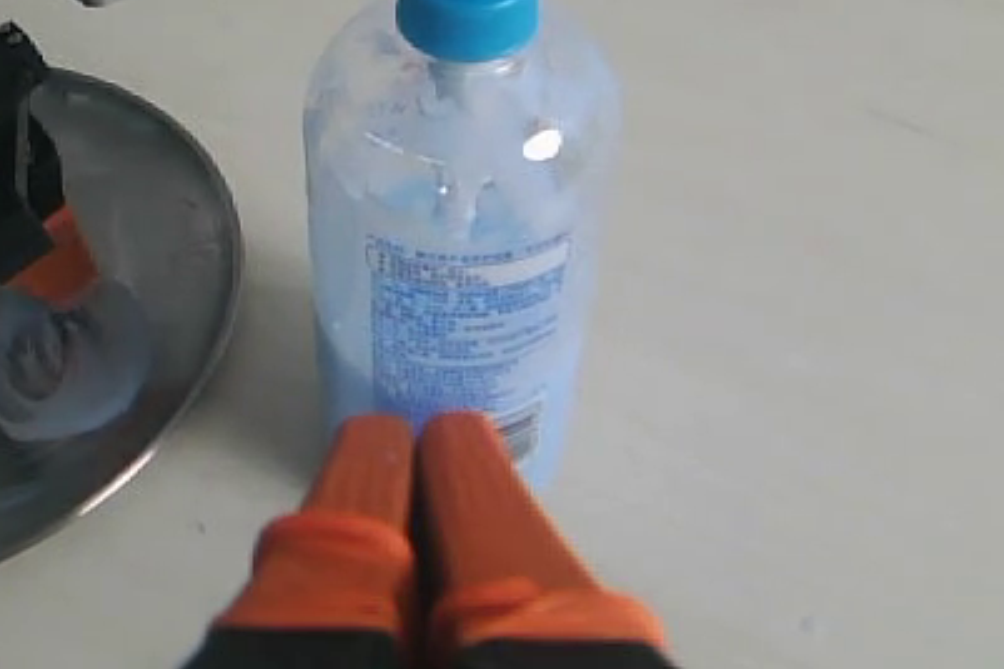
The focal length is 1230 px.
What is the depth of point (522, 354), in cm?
35.4
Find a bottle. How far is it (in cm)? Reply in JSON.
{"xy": [461, 116], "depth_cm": 30.7}
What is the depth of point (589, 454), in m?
0.452
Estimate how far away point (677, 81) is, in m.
0.590
